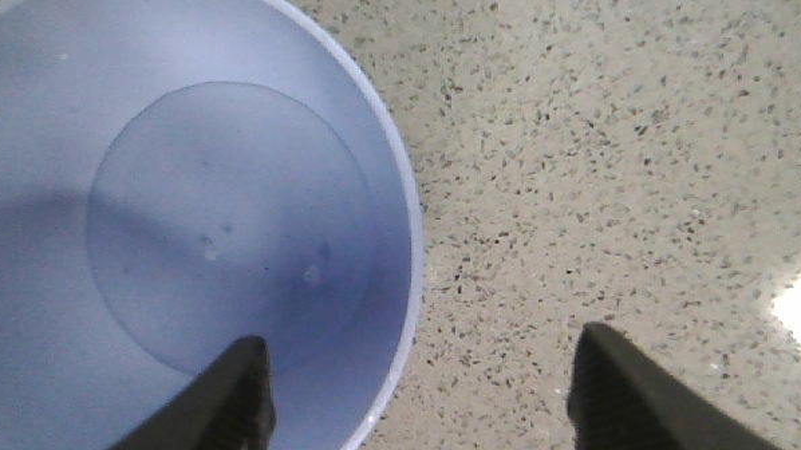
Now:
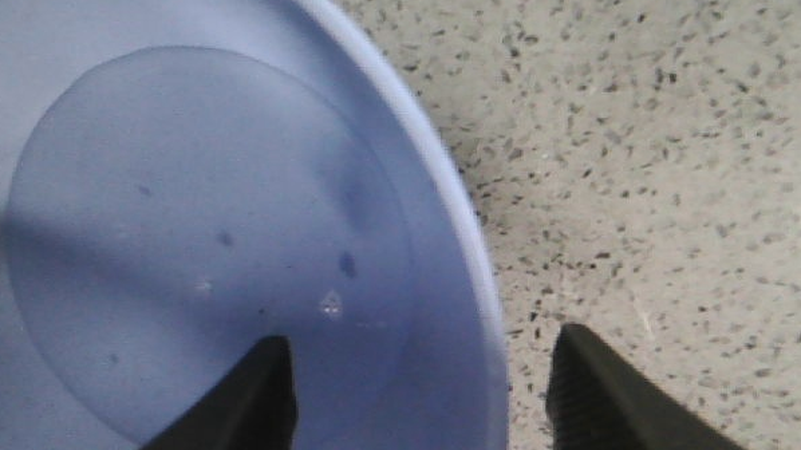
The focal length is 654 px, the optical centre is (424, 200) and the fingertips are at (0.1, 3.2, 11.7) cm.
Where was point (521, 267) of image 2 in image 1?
[449, 242]
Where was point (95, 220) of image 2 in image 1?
[155, 198]
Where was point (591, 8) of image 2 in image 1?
[496, 71]
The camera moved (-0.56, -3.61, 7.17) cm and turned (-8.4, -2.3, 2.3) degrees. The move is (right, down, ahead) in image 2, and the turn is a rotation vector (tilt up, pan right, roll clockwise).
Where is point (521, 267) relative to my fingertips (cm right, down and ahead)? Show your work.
In image 1: (449, 242)
Lens distortion: small
Corrected for the turn = (449, 242) rotated by (8.4, 2.3, -2.3) degrees = (475, 144)
Shift in y = 144 - 267 = -123 px
Pixels from centre = 144 - 200 = -56 px
Depth = (focal length * move down - pixels from centre * move ahead) / shift = (654 * (-3.61) - (-56) * 7.17) / (-123) = (-2360.94 - (-401.52)) / (-123) = -1959.42 / (-123) = 15.9 cm
Right of the camera = (x - centre x) * depth / focal length = (521 - 424) * 15.9 / 654 = 2.4 cm
Down from the camera = (y - centre y) * depth / focal length = (267 - 200) * 15.9 / 654 = 1.6 cm
From the fingertips = (right, down, depth) - fingertips = (2.4, 1.6, 15.9) - (0.1, 3.2, 11.7) = (2.3, -1.6, 4.2) cm
If I closed now, would that point be between the fingertips? no
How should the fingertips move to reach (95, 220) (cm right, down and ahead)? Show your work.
In image 1: (155, 198)
Lens distortion: small
Corrected for the turn = (155, 198) rotated by (8.4, 2.3, -2.3) degrees = (181, 112)
Shift in y = 112 - 220 = -108 px
Pixels from centre = 112 - 200 = -88 px
Depth = (focal length * move down - pixels from centre * move ahead) / shift = (654 * (-3.61) - (-88) * 7.17) / (-108) = (-2360.94 - (-630.96)) / (-108) = -1729.98 / (-108) = 16.0 cm
Right of the camera = (x - centre x) * depth / focal length = (95 - 424) * 16.0 / 654 = -8.0 cm
Down from the camera = (y - centre y) * depth / focal length = (220 - 200) * 16.0 / 654 = 0.5 cm
From the fingertips = (right, down, depth) - fingertips = (-8.0, 0.5, 16.0) - (0.1, 3.2, 11.7) = (-8.1, -2.7, 4.3) cm
If I closed now, would that point be between the fingertips? no
